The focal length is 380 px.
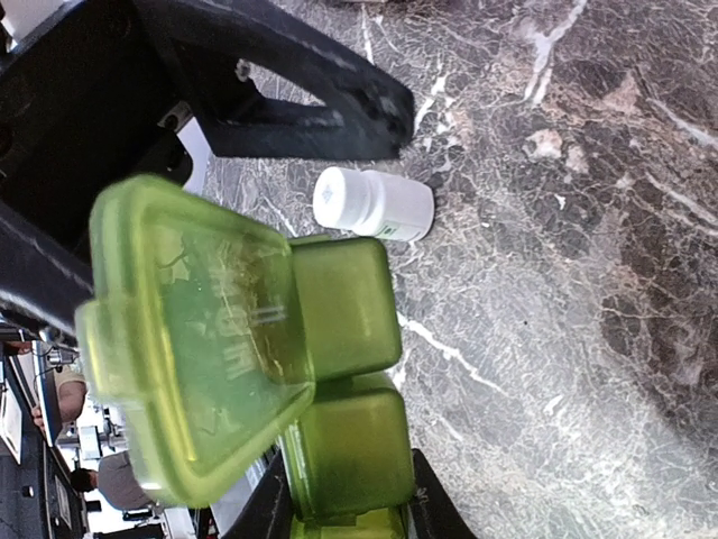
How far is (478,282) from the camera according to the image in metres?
0.154

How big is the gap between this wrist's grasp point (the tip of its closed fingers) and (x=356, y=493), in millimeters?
31

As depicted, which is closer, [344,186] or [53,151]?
[53,151]

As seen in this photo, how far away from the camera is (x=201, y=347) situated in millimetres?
46

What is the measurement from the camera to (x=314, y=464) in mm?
64

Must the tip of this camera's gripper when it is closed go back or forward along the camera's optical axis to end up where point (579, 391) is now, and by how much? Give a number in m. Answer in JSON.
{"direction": "forward", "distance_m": 0.021}

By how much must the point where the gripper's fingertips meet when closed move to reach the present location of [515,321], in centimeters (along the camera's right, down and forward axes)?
(6.5, -3.2, 4.5)

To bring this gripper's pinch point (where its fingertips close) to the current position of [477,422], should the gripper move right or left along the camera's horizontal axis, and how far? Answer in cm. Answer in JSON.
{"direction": "right", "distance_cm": 5.6}

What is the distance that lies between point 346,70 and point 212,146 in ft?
0.202

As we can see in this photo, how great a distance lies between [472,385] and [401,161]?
0.381 feet

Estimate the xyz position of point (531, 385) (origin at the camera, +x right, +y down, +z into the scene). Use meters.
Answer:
(0.070, 0.044, 0.132)

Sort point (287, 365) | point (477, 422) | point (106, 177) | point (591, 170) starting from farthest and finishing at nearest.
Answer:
point (477, 422) > point (591, 170) > point (106, 177) > point (287, 365)

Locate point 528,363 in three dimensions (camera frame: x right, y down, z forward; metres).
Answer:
(0.069, 0.035, 0.133)

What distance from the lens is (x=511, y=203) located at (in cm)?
14.0

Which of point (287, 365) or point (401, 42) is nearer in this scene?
point (287, 365)

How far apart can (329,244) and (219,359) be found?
31 millimetres

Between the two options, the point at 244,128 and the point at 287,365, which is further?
the point at 244,128

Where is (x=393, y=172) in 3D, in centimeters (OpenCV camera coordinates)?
(2.4, -5.2, 19.9)

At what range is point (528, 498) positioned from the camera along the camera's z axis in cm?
12.7

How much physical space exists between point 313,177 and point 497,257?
16.2 centimetres

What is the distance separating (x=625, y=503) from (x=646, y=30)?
0.161 meters

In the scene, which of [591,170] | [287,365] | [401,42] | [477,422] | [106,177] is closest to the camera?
[287,365]

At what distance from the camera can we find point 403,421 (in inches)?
2.69

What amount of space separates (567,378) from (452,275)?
68mm

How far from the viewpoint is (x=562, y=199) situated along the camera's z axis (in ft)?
0.396

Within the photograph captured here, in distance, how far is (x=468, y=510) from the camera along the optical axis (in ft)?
0.502

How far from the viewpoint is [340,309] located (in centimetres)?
6.8
